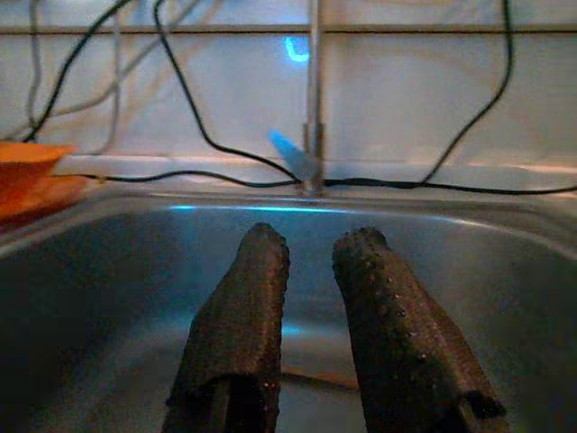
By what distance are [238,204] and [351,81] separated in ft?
0.70

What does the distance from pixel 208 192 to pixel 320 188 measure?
5.51 inches

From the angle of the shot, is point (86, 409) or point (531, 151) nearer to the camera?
point (86, 409)

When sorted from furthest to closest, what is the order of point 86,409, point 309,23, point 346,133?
point 346,133, point 309,23, point 86,409

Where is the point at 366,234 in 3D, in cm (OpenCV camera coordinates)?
(2.1, 0.6, 9.9)

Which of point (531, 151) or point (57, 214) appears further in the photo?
point (531, 151)

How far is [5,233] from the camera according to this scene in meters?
0.32

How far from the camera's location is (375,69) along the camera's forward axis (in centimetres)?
45.6

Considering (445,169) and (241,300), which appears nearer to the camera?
(241,300)

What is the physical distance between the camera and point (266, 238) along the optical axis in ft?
0.30

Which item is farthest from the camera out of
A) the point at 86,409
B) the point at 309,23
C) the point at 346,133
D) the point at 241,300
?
the point at 346,133

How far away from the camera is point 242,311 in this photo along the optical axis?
2.61 inches

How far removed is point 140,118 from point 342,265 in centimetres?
47.5

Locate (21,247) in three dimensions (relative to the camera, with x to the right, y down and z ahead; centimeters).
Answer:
(-22.7, 3.0, 30.6)

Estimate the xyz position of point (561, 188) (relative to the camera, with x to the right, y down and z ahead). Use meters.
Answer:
(0.340, -0.029, 0.451)

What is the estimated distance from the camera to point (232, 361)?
0.06m

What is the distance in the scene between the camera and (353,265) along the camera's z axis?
89 millimetres

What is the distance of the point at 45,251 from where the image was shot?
32.6 centimetres

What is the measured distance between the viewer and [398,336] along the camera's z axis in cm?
6.5

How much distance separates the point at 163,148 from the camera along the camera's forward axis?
20.16 inches

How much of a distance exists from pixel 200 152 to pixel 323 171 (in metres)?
0.18

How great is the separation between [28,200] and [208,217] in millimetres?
178

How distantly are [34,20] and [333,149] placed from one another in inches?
16.17
